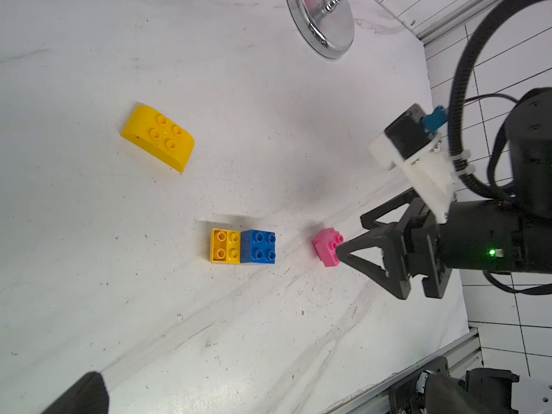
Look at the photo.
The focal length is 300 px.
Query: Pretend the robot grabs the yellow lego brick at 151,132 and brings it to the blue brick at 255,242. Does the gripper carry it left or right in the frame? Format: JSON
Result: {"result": "right"}
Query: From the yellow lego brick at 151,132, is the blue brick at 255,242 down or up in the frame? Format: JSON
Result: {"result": "down"}
